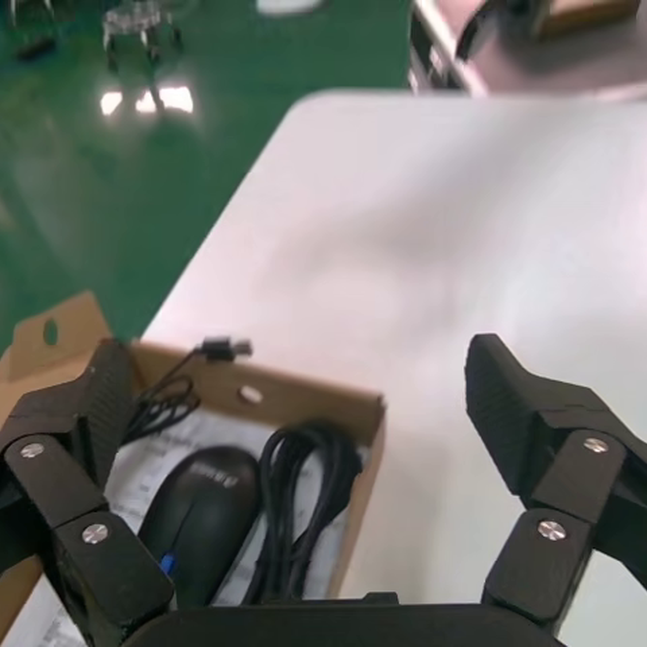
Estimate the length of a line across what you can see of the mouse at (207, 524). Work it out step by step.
Real size ≈ 5.7 cm
Edges: (156, 496), (243, 544)
Apparent size = √((243 − 156)² + (544 − 496)²) = 99 px
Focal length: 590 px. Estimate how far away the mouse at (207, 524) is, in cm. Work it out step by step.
Distance from the camera = focal length × real size / apparent size = 590 × 5.7 / 99 = 34.0 cm
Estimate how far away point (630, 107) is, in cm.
56.5
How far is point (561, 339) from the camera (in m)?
0.399
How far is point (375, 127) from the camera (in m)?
0.620
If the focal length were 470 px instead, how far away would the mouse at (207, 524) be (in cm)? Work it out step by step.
Distance from the camera = focal length × real size / apparent size = 470 × 5.7 / 99 = 27.1 cm
